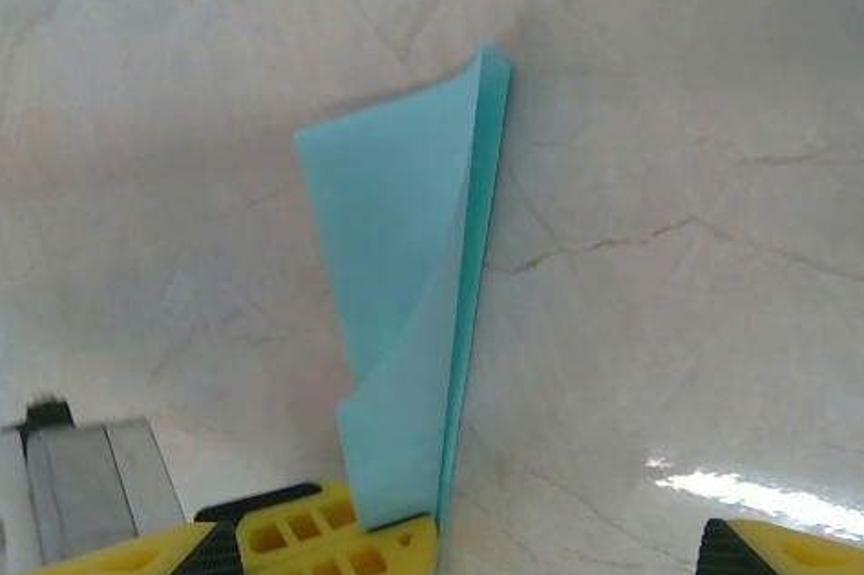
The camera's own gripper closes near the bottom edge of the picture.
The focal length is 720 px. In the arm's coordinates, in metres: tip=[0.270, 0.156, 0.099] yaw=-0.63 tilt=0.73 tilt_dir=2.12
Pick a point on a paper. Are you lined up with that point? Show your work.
Paper: pixel (399, 174)
Spot straight below the gripper: (721, 378)
Error right in the image ≈ -0.099 m
Error up in the image ≈ 0.044 m
Image right, in the arm's axes = (cos(yaw), sin(yaw)) = (cos(-0.63), sin(-0.63)) = (0.808, -0.589)
Image up, in the arm's axes = (-sin(yaw), cos(yaw)) = (0.589, 0.808)
Move = error right × image right + error up × image up = -0.099 × (0.808, -0.589) + 0.044 × (0.589, 0.808) = (-0.054, 0.094) m
Goal = tip + move = (0.270, 0.156) + (-0.054, 0.094) = (0.216, 0.250) m
Distance to move = √((-0.054)² + 0.094²) = 0.108 m
Lined up (within 0.02 m)? 0.108 ≥ 0.02, so no
